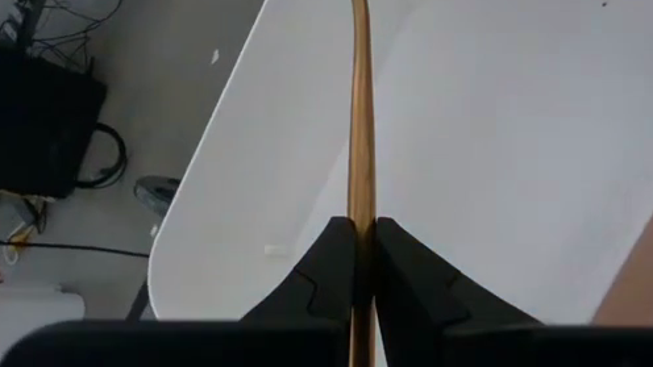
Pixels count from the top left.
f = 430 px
camera-to-pixel (306,153) distance:
20 cm.
pixel (568,153) observed depth:
16 cm.
range offset pixel (304,215) behind pixel (233,225):
3 cm.
